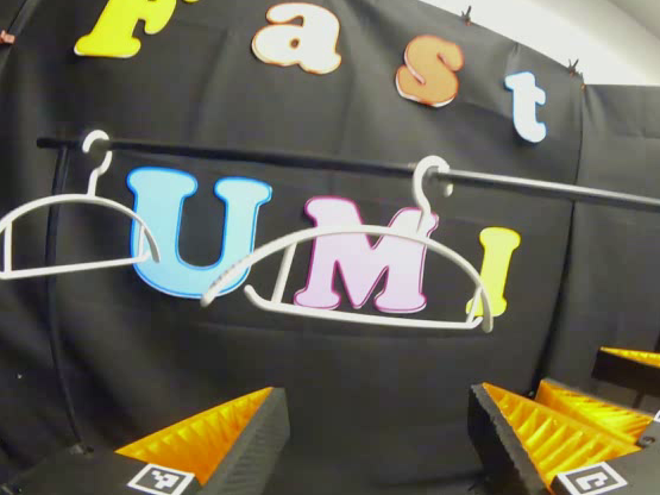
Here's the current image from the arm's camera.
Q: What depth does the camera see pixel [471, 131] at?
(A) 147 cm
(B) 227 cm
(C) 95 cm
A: (C)
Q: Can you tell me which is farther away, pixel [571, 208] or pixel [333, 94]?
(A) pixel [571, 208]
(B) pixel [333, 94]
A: (A)
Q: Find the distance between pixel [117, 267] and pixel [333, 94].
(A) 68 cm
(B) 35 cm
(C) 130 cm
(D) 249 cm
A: (A)
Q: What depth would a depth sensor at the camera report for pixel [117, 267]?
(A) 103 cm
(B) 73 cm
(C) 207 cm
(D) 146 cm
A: (B)
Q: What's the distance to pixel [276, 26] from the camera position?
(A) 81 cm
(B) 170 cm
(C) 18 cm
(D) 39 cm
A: (A)
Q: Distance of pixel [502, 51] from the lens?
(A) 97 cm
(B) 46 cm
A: (A)
